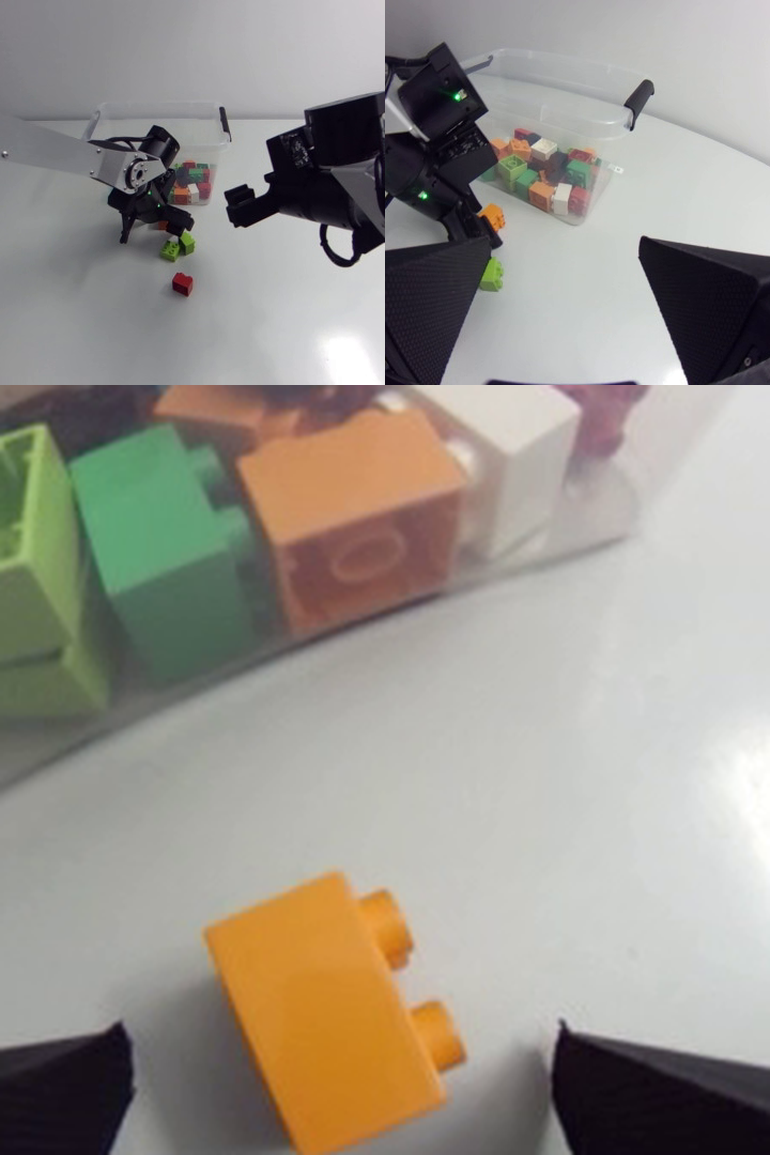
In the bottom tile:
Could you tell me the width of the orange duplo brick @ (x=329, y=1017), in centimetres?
Something like 1.9 centimetres.
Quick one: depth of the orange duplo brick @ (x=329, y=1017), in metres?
0.090 metres or so.
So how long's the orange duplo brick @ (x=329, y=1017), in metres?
Looks like 0.031 metres.
